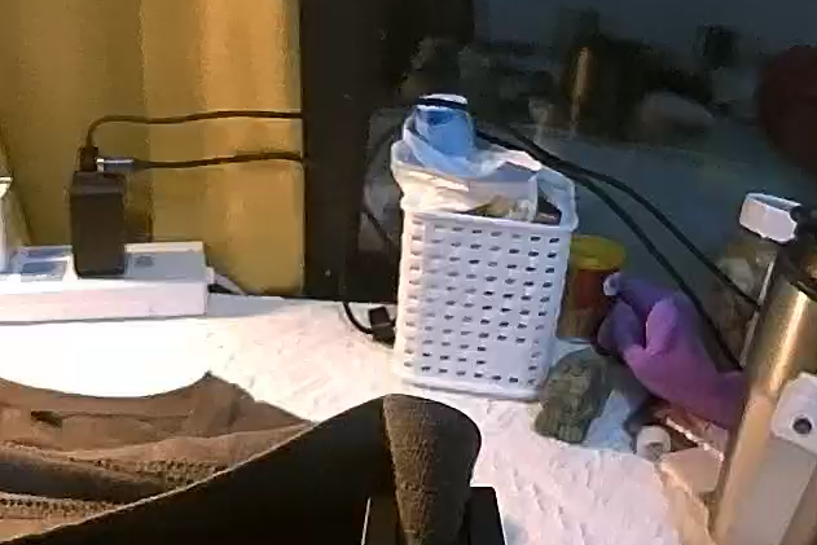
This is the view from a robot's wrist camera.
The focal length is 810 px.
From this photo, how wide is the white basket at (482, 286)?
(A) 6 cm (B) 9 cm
B
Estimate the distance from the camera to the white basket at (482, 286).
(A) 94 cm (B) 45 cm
B
